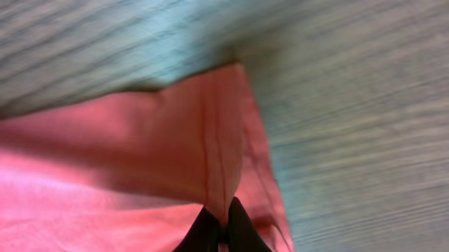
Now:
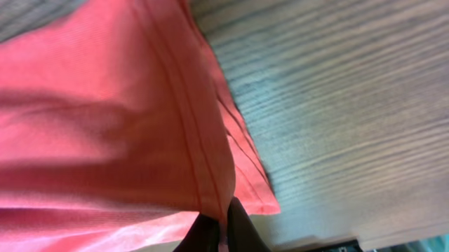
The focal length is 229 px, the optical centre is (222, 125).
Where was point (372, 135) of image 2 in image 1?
out of view
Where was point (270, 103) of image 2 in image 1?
[318, 235]
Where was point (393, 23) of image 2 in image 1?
[424, 186]
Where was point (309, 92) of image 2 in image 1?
[352, 228]
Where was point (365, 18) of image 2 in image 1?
[401, 181]
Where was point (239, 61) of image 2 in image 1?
[298, 202]
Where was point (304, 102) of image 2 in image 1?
[348, 236]
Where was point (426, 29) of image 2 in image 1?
out of view
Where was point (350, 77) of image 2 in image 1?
[389, 220]
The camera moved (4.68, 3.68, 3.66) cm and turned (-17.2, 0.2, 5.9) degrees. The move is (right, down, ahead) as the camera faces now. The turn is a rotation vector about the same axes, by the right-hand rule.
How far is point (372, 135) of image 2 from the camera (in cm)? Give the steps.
In image 1: out of view, so can't triangulate
Depth by eye ≈ 18.3 cm
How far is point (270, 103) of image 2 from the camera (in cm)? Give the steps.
In image 1: (318, 235)
Lens distortion: small
With the camera's turn undone = (318, 235) rotated by (17.2, -0.2, -5.9) degrees = (316, 150)
Shift in y = 150 - 103 = 47 px
Pixels from centre = 150 - 125 = 25 px
Depth = (focal length × move down - pixels from centre × move ahead) / shift = (229 × 3.68 - 25 × 3.66) / 47 = (842.72 - 91.5) / 47 = 751.22 / 47 = 16.0 cm
